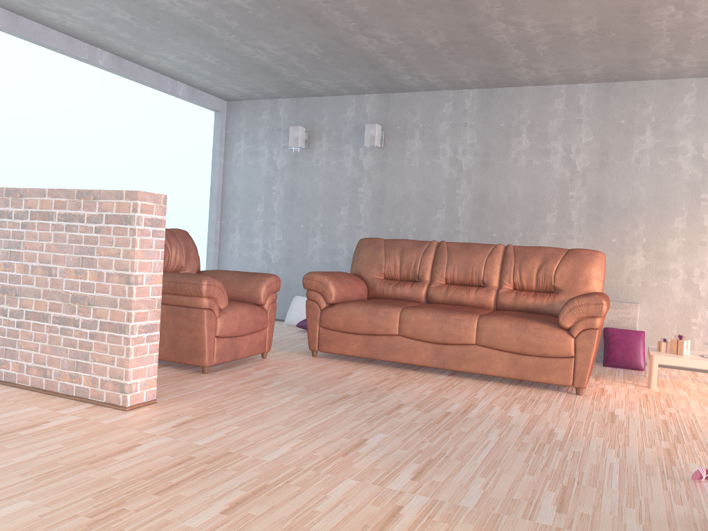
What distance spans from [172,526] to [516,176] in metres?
4.76

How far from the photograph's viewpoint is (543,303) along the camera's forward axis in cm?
456

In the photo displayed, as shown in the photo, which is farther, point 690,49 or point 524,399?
point 690,49

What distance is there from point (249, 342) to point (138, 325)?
1346 mm

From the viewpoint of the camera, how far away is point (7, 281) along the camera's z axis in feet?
10.8

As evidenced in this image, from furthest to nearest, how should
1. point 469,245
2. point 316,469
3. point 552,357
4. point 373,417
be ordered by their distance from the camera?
point 469,245, point 552,357, point 373,417, point 316,469

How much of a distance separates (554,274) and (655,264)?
4.17 feet

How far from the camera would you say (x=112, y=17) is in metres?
4.61

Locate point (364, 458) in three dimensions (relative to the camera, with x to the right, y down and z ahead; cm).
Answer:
(4, 78, 249)

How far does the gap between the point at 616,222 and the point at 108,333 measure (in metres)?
4.34

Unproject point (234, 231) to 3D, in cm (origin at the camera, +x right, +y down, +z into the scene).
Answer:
(-138, -39, 707)

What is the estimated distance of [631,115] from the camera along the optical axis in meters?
5.38

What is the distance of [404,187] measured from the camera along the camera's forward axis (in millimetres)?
6229

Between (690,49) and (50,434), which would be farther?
(690,49)

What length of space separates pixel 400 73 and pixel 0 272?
12.2 ft

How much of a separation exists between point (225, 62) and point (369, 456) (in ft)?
13.9

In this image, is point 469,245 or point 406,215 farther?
point 406,215

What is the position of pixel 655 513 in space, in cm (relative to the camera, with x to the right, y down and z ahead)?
(104, 85, 211)

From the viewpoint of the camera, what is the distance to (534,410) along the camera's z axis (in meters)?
3.46

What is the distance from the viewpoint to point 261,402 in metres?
3.25

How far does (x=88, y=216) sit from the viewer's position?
3045 mm

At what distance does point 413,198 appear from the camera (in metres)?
6.19

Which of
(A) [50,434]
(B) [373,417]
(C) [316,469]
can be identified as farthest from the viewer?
(B) [373,417]
